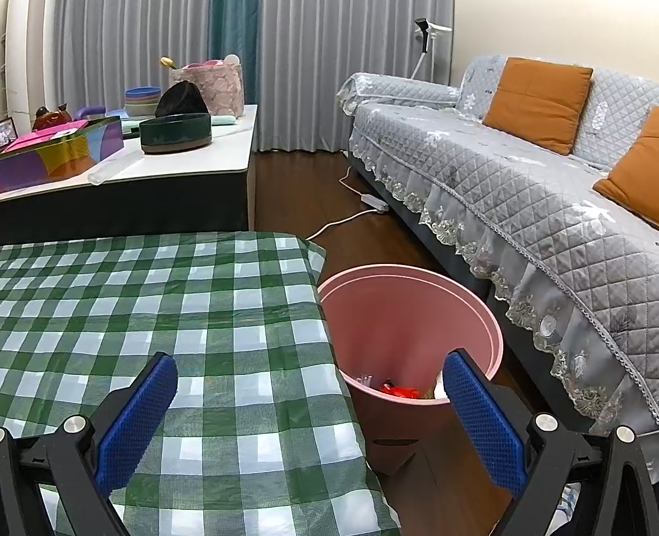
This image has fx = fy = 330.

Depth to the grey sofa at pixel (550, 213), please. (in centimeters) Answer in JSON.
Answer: {"result_cm": 49.3}
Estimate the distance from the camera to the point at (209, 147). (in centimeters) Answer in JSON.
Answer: {"result_cm": 54.8}
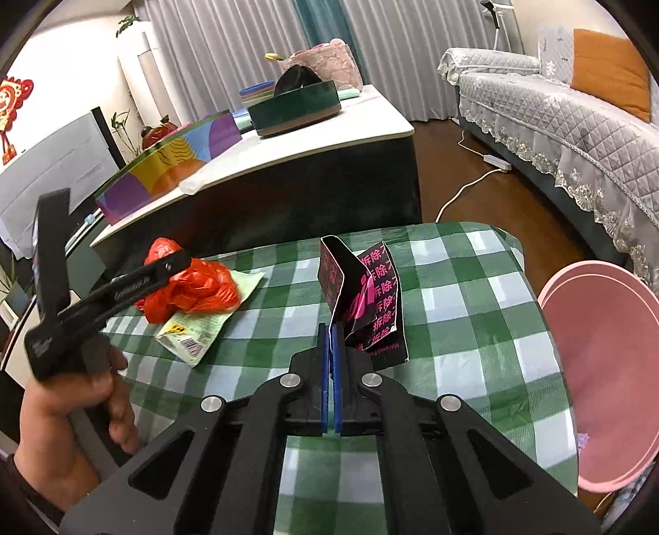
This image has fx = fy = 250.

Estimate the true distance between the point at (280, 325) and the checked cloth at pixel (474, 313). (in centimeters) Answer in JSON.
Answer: {"result_cm": 15.2}
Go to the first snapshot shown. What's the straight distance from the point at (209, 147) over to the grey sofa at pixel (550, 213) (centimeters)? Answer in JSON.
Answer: {"result_cm": 63.6}
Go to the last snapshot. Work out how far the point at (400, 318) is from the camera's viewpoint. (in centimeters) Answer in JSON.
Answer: {"result_cm": 12.1}
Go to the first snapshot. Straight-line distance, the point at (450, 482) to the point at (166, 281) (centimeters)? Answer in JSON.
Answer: {"result_cm": 55.0}
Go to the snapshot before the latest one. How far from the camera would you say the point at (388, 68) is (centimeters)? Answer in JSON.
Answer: {"result_cm": 200.1}
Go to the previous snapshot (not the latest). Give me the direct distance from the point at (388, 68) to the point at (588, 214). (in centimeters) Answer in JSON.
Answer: {"result_cm": 206.9}
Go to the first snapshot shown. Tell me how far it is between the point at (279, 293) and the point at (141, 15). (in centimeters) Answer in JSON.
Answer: {"result_cm": 232.7}
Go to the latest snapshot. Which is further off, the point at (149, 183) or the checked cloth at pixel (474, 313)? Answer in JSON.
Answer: {"result": "point at (149, 183)"}
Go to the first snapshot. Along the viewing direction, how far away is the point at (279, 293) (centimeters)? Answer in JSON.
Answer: {"result_cm": 35.7}
